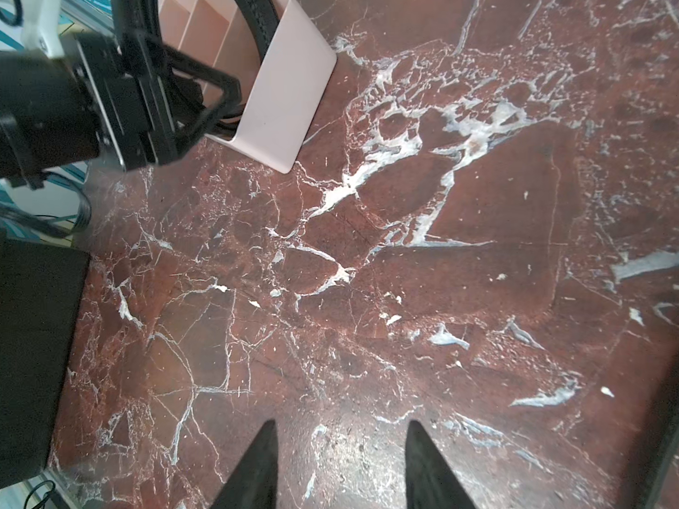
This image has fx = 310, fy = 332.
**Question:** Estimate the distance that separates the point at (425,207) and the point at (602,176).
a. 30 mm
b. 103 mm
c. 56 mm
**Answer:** b

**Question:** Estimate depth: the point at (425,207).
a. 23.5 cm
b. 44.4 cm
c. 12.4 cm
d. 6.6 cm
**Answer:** a

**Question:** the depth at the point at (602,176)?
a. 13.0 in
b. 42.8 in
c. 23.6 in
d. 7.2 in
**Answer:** d

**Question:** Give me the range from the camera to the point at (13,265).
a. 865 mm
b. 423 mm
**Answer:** b

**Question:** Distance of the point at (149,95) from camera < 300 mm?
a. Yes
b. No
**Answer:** a

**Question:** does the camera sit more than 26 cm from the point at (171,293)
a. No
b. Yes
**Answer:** b

